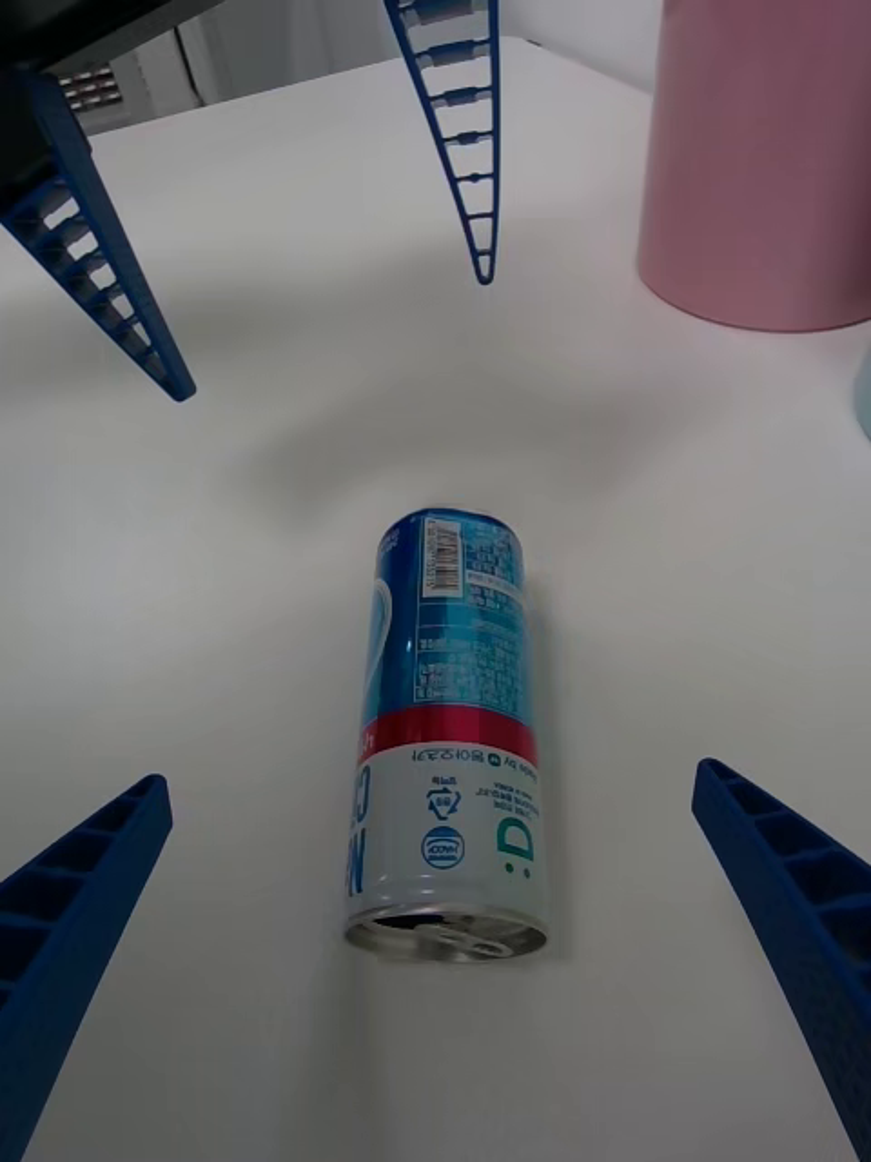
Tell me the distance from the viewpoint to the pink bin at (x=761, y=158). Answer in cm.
31.8cm
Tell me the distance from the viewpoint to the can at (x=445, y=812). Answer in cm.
17.5cm
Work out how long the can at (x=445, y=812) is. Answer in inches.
5.3in
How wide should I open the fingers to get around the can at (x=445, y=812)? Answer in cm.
4.9cm
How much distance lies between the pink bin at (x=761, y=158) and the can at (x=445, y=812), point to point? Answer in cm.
32.2cm
